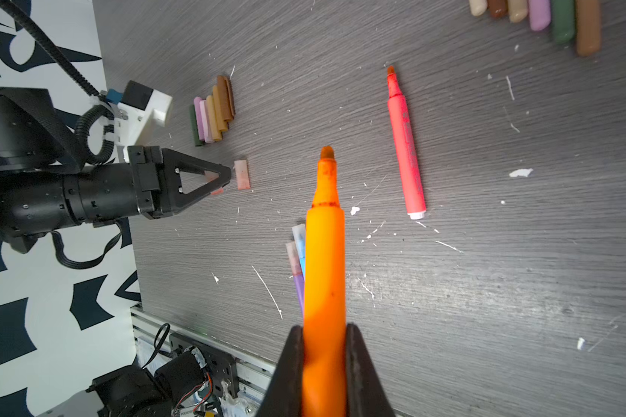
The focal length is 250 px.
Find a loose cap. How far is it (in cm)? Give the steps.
Position in the image: (241, 175)
Edges: (240, 159), (244, 189)
Apparent size = √((244 - 240)² + (189 - 159)²) = 30 px
True size ≈ 3.9 cm
Distance from the camera = focal length · true size / apparent size = 250 · 3.9 / 30 = 32.5 cm
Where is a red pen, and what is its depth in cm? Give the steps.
Position in the image: (405, 149)
Edges: (390, 66), (418, 219)
Apparent size = √((418 - 390)² + (219 - 66)²) = 156 px
True size ≈ 12.5 cm
Distance from the camera = focal length · true size / apparent size = 250 · 12.5 / 156 = 20.0 cm
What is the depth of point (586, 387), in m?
0.173
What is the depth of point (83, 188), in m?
0.245
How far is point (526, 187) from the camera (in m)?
0.180
